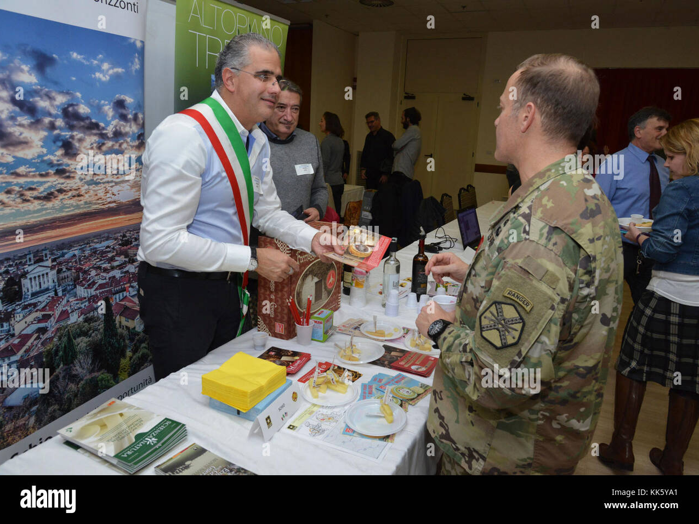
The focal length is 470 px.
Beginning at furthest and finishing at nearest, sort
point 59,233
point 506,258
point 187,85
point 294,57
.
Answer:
point 294,57 > point 187,85 > point 59,233 > point 506,258

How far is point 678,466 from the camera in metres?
2.38

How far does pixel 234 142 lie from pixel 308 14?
7.21 metres

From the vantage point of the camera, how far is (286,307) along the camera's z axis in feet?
5.81

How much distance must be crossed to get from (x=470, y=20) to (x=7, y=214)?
792 centimetres

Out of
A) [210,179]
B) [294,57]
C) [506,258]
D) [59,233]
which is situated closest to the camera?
[506,258]

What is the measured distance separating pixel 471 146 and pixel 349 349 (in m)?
8.55

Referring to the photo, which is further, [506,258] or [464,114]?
[464,114]

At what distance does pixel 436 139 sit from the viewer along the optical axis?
31.9 ft

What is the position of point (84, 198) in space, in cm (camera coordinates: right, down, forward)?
(-121, -29, 215)

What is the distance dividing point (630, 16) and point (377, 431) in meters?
8.21

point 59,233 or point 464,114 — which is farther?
point 464,114

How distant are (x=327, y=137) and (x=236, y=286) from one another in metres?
5.18

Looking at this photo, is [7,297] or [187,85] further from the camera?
[187,85]

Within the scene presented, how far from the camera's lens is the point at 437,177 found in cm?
995

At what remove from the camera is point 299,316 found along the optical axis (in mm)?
1781

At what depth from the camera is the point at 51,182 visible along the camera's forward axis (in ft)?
6.52

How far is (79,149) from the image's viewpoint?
2.08 meters

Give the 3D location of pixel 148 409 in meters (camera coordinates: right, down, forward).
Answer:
(-0.57, 0.42, 1.33)

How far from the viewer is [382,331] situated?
1.89m

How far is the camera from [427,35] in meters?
9.22

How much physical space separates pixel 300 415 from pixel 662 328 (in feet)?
6.34
